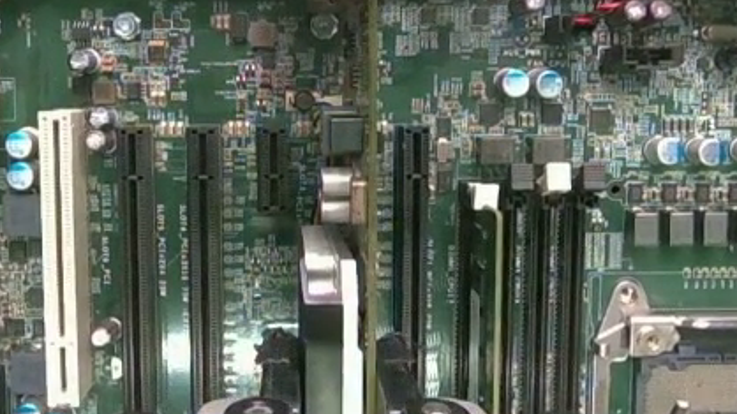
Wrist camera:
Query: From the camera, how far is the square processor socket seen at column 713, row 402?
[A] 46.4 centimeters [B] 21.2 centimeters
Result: B
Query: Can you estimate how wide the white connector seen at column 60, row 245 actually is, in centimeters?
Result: 1.3 centimeters
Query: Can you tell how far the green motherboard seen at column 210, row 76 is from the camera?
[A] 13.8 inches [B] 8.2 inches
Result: B
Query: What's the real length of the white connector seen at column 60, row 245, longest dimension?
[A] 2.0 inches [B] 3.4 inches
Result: B
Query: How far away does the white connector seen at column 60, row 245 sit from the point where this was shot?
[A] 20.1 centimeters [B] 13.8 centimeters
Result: A
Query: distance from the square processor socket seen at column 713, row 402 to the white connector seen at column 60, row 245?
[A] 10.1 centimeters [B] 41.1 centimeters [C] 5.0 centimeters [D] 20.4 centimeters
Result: D
